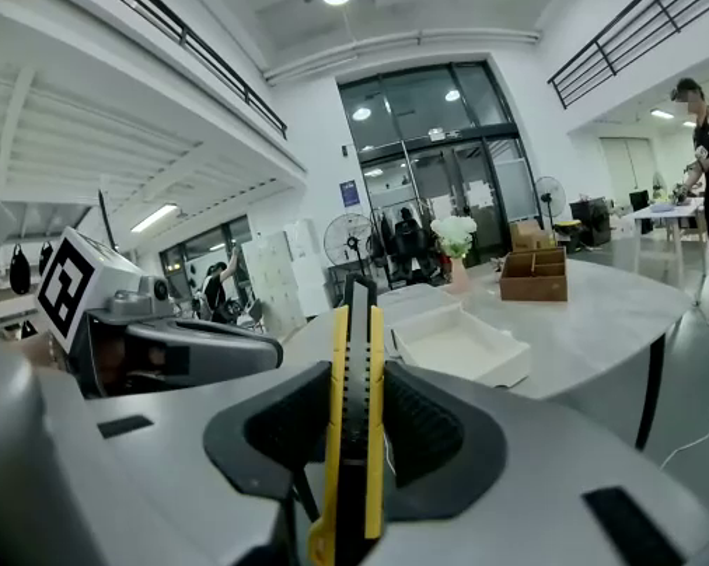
Operator: Do you see a knife anywhere? True or false?
Robot: true
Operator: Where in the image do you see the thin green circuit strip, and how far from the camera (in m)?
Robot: no thin green circuit strip in this image
Operator: Where in the image can you see any box?
Robot: (460, 342)
Operator: Straight-line distance, the spot at pixel (278, 196) to the spot at pixel (308, 129), in m? Just the number.
Robot: 1.46
